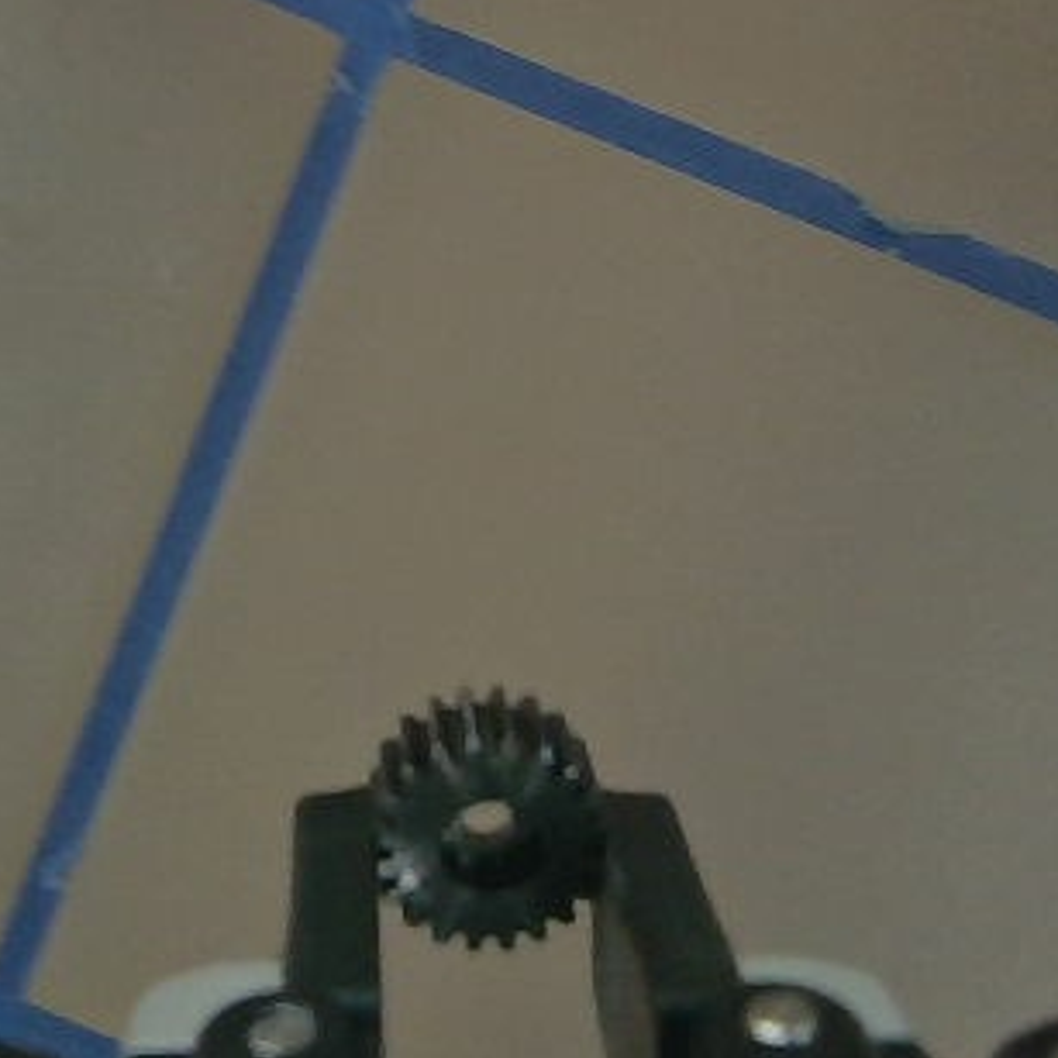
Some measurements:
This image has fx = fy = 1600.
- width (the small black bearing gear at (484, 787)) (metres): 0.020
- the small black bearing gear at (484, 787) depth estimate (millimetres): 146
